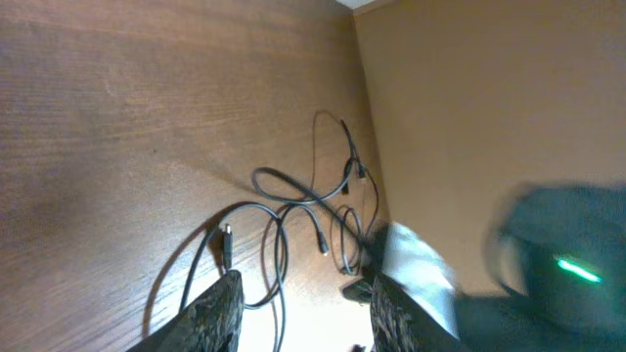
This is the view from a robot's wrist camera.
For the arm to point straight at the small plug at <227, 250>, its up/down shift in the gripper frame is 6.7 inches down.
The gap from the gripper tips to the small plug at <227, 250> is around 11.8 inches.
